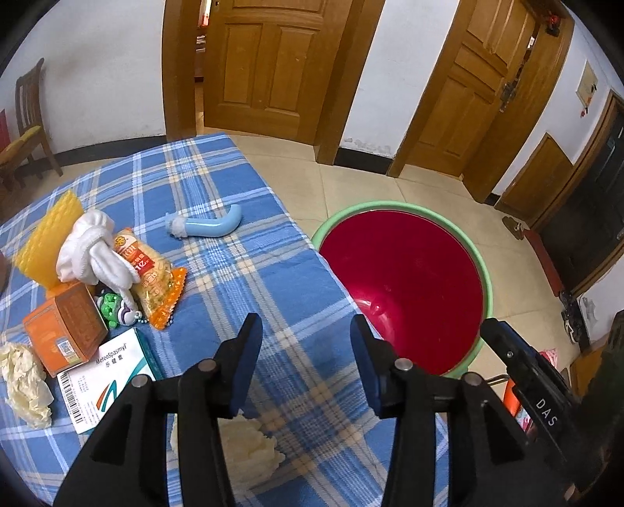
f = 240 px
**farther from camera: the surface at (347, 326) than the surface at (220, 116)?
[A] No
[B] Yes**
[A] No

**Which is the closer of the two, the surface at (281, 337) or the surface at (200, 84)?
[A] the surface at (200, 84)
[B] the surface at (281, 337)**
[B] the surface at (281, 337)

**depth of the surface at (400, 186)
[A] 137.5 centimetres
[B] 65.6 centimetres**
[A] 137.5 centimetres

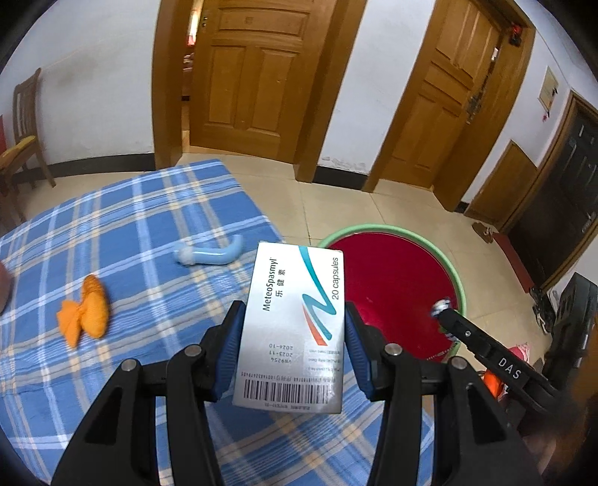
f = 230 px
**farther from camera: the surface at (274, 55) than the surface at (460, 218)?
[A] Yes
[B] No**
[B] No

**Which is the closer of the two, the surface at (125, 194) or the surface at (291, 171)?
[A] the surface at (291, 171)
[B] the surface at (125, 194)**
[B] the surface at (125, 194)

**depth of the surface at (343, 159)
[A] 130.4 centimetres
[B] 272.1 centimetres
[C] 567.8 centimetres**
[A] 130.4 centimetres

